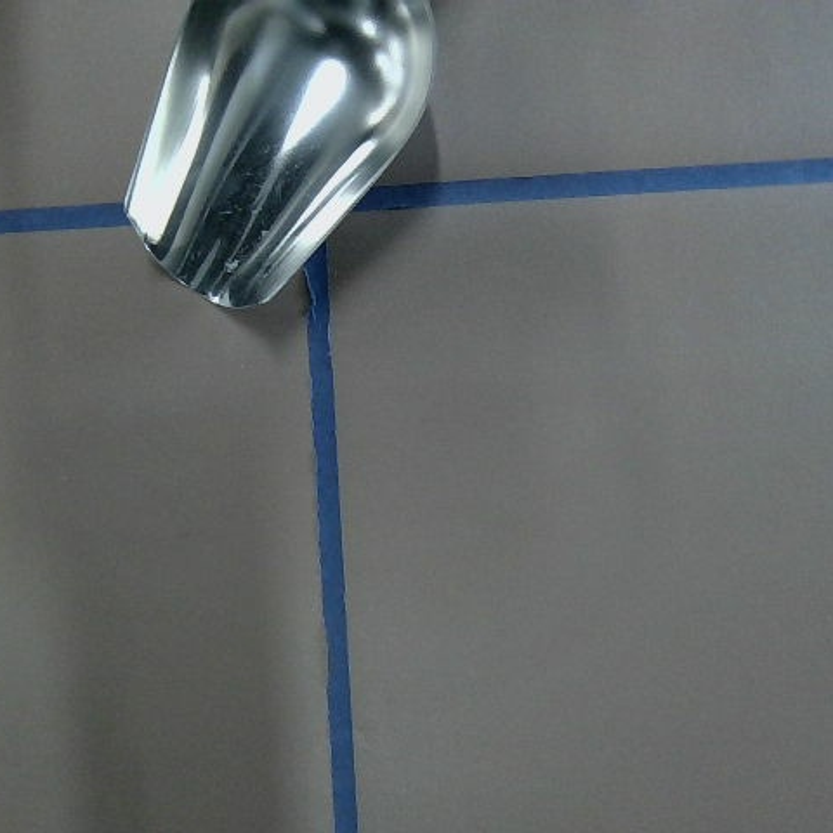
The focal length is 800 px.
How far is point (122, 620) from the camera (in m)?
0.35
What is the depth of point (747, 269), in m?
0.34
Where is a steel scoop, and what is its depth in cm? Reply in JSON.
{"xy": [290, 99], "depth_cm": 31.7}
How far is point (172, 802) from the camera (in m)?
0.35
